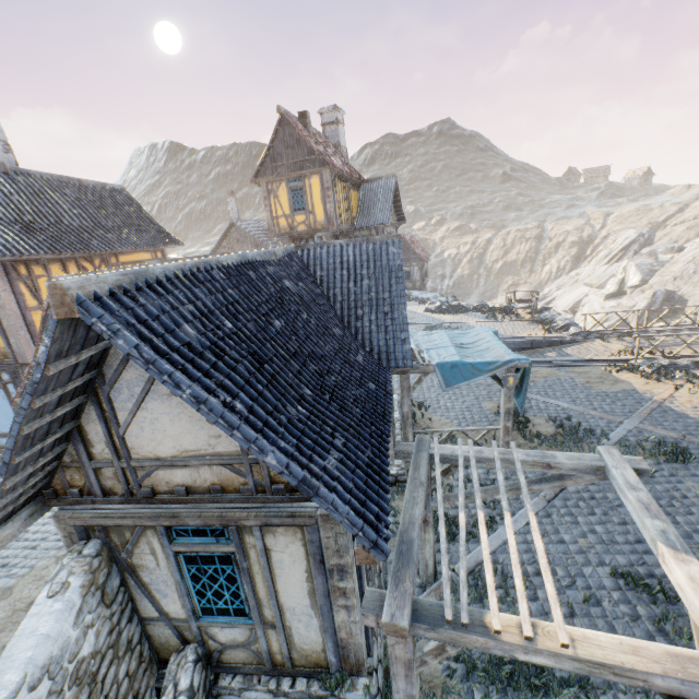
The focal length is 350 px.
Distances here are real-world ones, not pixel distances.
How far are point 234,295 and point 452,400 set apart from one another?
1072 cm

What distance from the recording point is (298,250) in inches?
401

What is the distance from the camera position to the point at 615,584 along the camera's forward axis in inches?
253

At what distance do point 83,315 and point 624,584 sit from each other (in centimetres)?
925

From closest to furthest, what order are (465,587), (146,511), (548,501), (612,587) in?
(465,587), (146,511), (612,587), (548,501)

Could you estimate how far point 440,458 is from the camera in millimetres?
5820

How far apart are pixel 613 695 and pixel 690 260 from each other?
4396 centimetres

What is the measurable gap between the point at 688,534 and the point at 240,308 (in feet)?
32.5

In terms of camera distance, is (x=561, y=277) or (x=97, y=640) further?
(x=561, y=277)

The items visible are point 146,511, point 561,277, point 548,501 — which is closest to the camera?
point 146,511

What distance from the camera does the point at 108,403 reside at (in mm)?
4273

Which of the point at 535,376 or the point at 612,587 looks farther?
the point at 535,376

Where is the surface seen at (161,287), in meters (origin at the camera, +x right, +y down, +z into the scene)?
(-2.18, -0.71, 4.05)

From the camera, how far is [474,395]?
1395 cm

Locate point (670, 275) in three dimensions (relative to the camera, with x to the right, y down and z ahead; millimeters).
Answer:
(32388, -7449, 35312)

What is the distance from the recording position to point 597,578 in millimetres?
6566

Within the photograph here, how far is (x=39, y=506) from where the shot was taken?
190 inches

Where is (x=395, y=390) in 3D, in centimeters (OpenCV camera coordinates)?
(202, 178, 1519)

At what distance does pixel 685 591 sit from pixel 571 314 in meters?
48.9

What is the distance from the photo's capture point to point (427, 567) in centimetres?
666

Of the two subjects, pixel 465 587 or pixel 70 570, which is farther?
pixel 70 570

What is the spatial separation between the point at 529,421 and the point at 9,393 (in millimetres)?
16495

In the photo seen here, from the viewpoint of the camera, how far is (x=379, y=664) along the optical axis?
5363mm
